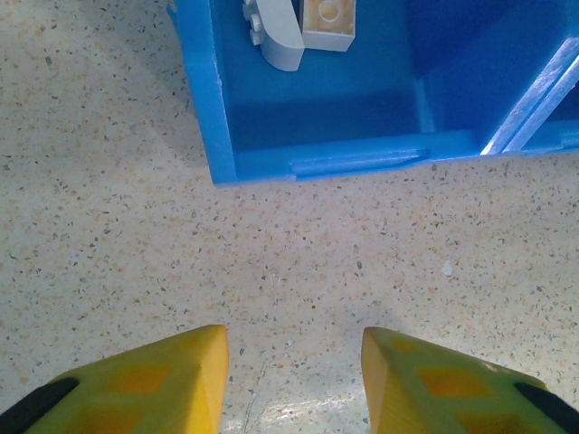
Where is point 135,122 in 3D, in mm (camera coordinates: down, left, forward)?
(-59, 96, 218)

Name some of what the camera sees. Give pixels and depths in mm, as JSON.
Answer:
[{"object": "cream brick", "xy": [330, 23], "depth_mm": 208}, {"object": "white brick", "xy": [276, 32], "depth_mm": 195}]

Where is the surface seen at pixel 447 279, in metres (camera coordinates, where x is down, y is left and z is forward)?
(0.044, -0.110, 0.243)

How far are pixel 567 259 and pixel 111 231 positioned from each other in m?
0.32

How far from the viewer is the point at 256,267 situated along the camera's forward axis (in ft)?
0.74

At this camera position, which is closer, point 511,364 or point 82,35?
point 82,35

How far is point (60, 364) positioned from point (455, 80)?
0.947 feet

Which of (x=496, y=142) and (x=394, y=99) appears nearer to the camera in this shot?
(x=496, y=142)

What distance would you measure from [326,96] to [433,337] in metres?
0.18

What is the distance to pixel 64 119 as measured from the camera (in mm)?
213

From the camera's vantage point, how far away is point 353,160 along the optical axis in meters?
0.18

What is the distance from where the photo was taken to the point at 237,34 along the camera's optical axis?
0.22 meters

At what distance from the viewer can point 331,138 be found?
0.759 feet

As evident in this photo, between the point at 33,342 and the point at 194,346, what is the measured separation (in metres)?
0.19

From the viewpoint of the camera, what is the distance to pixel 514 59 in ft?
0.51

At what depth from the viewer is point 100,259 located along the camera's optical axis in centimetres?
21.5

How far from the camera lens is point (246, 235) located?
0.743 feet

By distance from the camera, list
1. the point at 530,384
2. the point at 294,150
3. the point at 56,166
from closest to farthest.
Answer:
the point at 530,384 → the point at 294,150 → the point at 56,166
